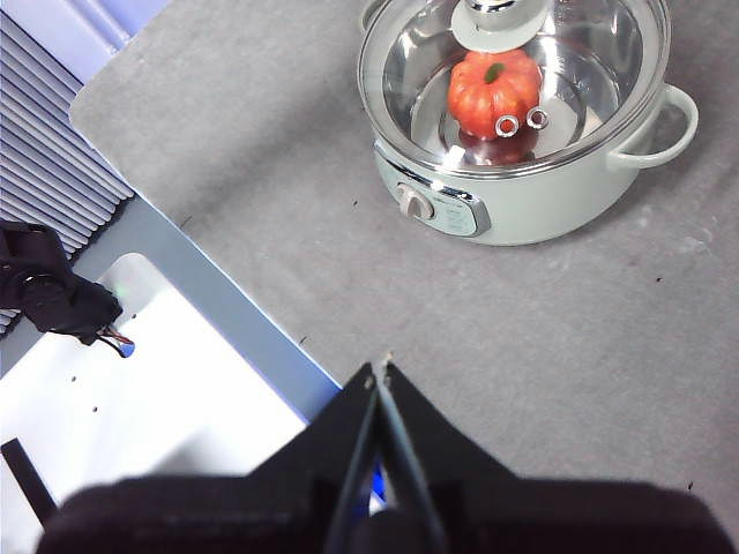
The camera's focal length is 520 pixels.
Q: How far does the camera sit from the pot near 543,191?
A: approximately 0.389 meters
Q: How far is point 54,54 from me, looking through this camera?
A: approximately 1.268 meters
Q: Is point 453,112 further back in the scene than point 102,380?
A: no
